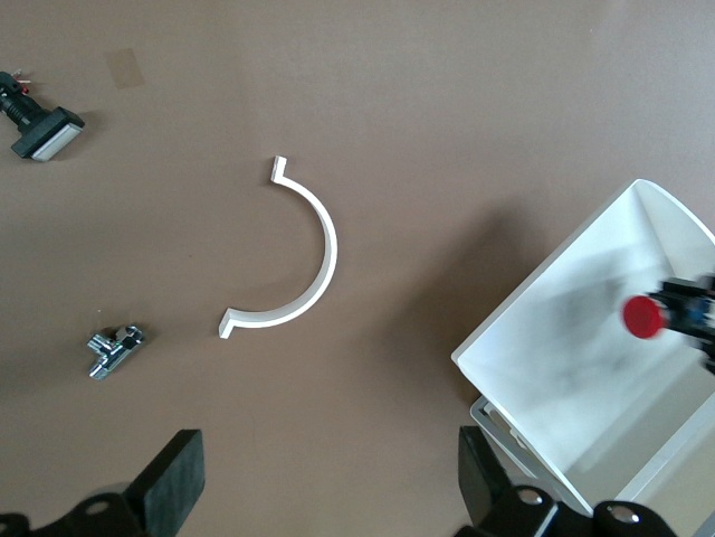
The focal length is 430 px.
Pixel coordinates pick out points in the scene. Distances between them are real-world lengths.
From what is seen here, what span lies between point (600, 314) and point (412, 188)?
0.237 meters

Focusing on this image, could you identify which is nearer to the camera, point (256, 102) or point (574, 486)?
point (256, 102)

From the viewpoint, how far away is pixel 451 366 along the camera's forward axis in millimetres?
577

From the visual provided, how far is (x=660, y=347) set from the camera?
487 millimetres

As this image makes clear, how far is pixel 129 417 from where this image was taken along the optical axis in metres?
0.450

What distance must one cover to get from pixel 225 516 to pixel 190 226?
35.6 cm

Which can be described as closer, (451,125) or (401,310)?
(451,125)

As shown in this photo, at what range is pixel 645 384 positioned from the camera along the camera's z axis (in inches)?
19.33

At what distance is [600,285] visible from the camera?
0.430 metres

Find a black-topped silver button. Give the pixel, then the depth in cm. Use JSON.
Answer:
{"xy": [39, 123], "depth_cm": 33.3}

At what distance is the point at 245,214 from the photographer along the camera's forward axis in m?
0.433

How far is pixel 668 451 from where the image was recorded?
449mm

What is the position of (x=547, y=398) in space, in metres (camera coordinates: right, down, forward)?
(0.194, 0.130, 0.446)

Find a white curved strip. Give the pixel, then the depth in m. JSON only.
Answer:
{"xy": [331, 247], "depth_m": 0.456}

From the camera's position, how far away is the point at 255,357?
479 millimetres

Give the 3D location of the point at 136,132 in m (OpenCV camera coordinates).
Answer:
(-0.199, -0.125, 0.382)

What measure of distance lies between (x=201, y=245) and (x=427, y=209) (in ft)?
0.818

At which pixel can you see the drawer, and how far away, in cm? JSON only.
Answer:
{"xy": [558, 369], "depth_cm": 44.2}

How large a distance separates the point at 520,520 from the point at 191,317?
406mm

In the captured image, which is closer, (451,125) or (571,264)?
(571,264)
